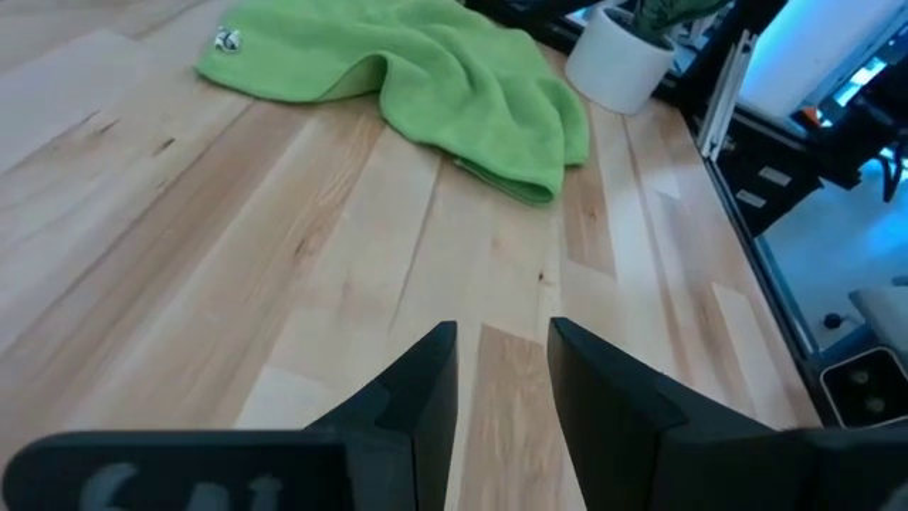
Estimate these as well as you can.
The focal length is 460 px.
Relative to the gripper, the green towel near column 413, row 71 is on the left.
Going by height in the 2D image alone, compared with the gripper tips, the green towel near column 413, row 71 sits higher.
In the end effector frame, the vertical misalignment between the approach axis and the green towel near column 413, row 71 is 7.0 centimetres up.
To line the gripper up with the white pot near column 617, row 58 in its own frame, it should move 14.9 centimetres right and 8.8 centimetres up.
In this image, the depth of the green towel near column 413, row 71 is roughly 33.2 centimetres.
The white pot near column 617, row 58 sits 46.0 centimetres from the camera.
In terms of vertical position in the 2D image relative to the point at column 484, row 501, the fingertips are further up.
